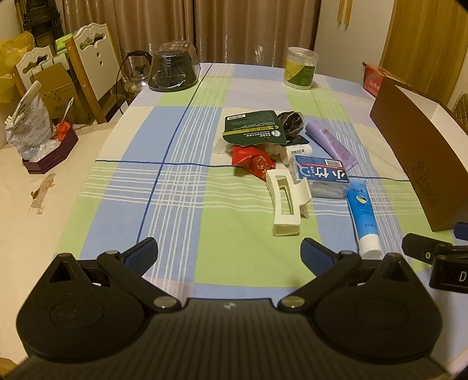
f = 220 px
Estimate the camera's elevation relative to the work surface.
225 millimeters.
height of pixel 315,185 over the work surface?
20 millimeters.
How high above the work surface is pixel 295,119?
38 millimeters.
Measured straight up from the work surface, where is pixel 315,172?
28 millimeters.
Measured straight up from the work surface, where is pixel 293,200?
26 millimeters.
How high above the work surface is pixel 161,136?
0 millimeters.
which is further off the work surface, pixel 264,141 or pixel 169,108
Pixel 264,141.
